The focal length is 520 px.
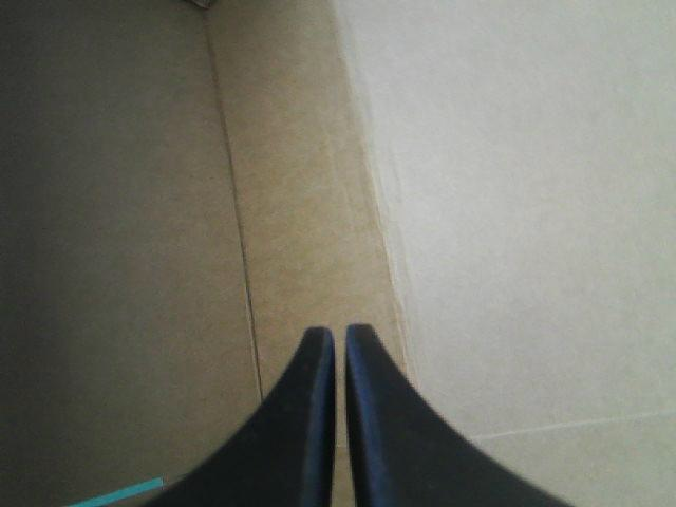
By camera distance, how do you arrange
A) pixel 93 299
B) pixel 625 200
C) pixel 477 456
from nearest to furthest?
pixel 477 456 < pixel 625 200 < pixel 93 299

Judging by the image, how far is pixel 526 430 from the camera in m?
0.292

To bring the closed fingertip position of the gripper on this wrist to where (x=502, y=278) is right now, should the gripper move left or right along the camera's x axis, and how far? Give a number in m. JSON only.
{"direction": "right", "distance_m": 0.092}

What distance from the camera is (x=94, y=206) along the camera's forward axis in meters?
0.376

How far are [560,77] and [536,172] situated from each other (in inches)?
1.99

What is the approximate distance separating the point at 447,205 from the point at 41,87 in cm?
29.7

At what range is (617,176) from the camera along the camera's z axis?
269mm

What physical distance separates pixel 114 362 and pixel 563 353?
11.49 inches

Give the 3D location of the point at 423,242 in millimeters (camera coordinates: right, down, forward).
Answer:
(52, 9, 302)

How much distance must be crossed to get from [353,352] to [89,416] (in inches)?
13.09

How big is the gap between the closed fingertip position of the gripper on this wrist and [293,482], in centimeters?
5.8

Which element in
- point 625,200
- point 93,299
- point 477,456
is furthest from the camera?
point 93,299

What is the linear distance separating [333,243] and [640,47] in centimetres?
19.1

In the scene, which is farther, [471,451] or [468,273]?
[468,273]

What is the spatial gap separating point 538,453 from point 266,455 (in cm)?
27.0

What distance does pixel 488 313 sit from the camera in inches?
11.57

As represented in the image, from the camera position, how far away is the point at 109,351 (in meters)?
0.370

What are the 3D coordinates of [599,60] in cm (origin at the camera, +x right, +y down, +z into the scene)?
(13.6, -8.5, 26.9)

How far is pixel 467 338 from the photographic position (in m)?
0.299

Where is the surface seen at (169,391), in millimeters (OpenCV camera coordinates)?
(-115, 115, 368)

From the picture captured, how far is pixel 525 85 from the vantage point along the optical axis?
281 millimetres

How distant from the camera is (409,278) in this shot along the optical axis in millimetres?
306

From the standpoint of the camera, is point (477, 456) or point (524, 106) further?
point (524, 106)

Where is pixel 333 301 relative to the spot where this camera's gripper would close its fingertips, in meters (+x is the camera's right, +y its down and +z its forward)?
(-0.002, 0.015, 0.204)

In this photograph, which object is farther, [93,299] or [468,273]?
[93,299]

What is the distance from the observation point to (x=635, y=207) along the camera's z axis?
0.267m

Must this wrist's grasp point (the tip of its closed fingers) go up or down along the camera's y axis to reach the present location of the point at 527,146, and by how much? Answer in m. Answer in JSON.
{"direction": "up", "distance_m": 0.075}
